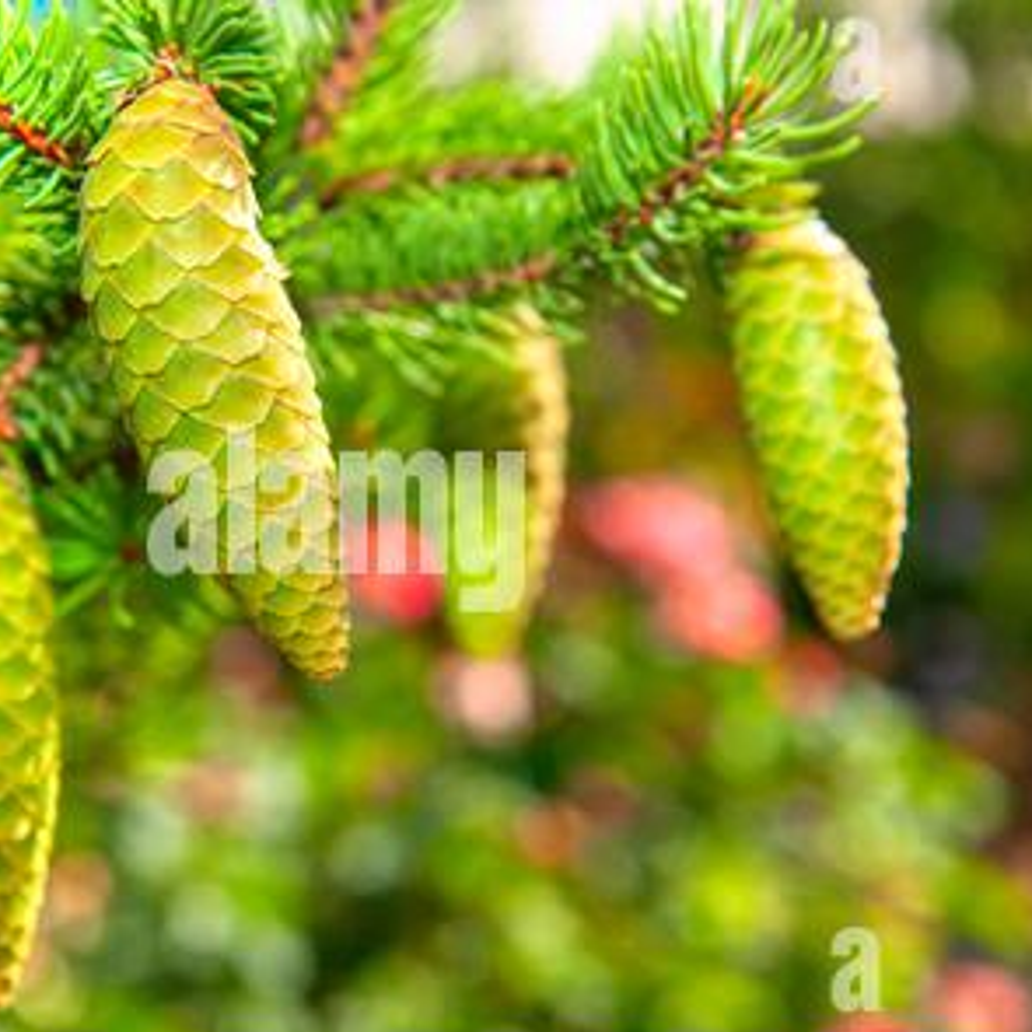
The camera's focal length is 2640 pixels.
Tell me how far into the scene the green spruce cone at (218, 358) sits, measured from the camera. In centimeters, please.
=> 41.0cm
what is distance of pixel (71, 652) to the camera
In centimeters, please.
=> 61.5cm
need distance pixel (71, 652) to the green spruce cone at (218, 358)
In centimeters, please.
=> 21.6cm
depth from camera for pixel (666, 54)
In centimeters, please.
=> 47.0cm
